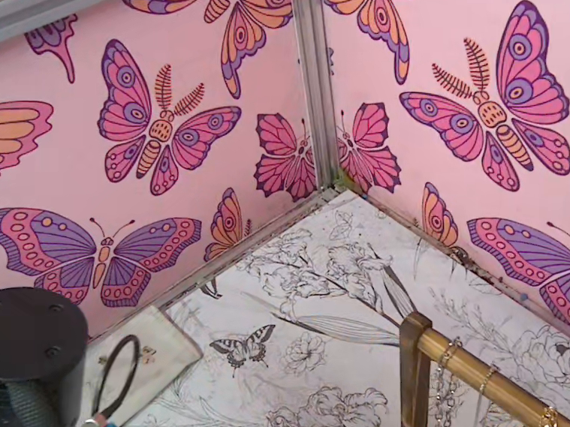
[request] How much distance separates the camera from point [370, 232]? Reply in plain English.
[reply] About 791 millimetres.
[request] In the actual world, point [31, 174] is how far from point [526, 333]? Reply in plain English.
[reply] I get 638 millimetres.
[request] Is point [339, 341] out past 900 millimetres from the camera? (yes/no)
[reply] no
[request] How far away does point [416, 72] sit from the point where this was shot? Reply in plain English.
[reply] Approximately 674 millimetres.
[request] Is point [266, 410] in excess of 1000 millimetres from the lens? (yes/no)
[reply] no
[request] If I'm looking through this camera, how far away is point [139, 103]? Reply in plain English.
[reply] It's 693 millimetres away.
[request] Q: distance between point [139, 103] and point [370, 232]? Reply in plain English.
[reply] About 374 millimetres apart.
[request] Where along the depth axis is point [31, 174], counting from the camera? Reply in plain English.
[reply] 644 millimetres.
